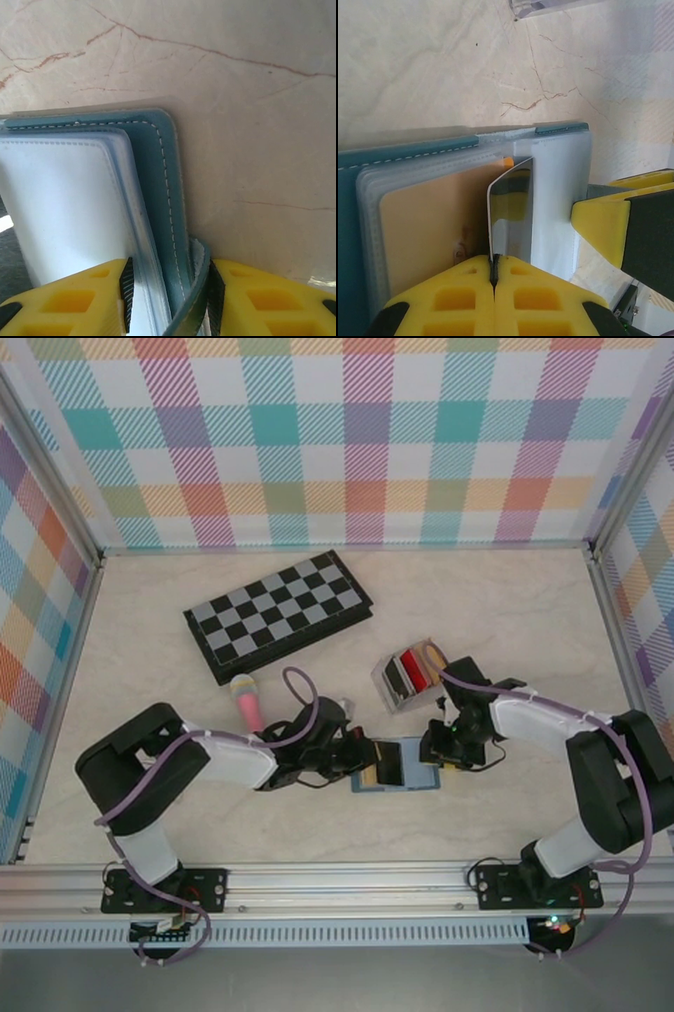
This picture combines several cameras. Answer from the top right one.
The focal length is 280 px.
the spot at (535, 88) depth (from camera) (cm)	12.9
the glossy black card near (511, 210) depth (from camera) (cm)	11.5
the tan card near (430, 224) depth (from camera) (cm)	8.6
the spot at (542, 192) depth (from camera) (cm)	13.7
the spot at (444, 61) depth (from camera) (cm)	8.6
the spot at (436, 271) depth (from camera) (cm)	9.1
